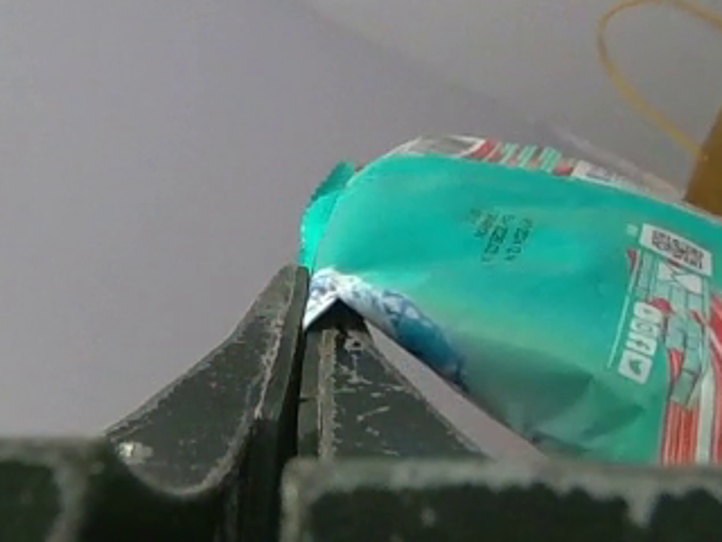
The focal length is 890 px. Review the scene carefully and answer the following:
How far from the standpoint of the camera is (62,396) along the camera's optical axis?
471 millimetres

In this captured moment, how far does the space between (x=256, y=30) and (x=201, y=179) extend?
0.402 ft

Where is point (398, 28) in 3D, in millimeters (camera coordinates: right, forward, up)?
(27, 634, 178)

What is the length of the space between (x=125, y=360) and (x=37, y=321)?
0.05m

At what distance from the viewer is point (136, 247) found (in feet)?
1.67

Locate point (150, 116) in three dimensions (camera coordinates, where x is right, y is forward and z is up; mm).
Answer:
(-129, 533, 95)

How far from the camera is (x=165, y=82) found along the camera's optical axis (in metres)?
0.55

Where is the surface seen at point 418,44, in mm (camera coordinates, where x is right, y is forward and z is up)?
(43, 648, 170)

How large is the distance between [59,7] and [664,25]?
15.87 inches

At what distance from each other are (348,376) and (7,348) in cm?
40.7

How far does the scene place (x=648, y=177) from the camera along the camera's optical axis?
776 mm

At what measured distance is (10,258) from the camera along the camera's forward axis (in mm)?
478

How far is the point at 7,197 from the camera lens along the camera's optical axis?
48.4 cm

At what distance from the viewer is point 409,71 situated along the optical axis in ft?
2.15

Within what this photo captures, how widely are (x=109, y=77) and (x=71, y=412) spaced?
7.84 inches

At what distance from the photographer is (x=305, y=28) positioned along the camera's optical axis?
2.015 ft

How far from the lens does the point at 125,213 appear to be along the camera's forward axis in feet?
1.67
